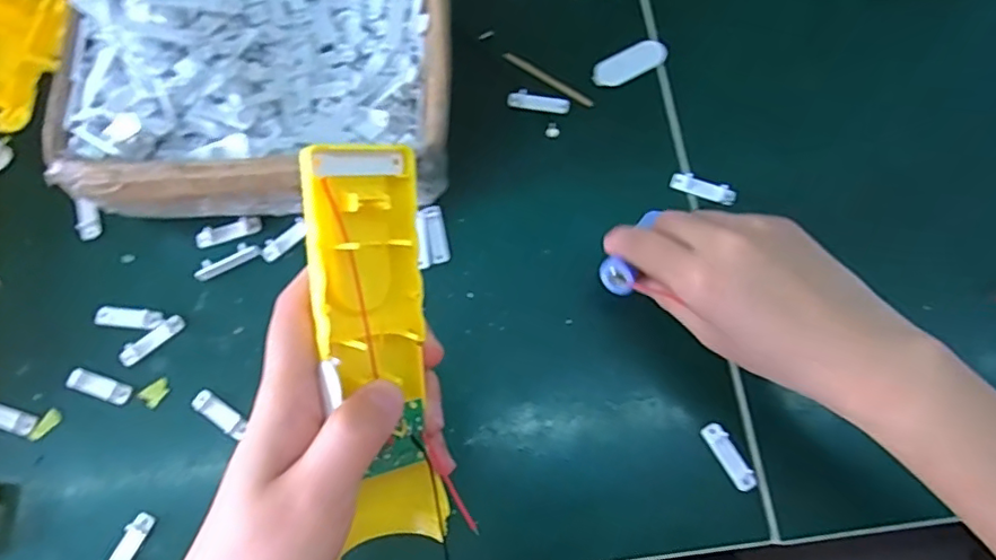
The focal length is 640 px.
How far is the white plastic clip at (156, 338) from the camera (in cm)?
37.7
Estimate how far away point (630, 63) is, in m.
0.425
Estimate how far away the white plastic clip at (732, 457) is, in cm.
34.7
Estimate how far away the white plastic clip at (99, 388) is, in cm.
37.0
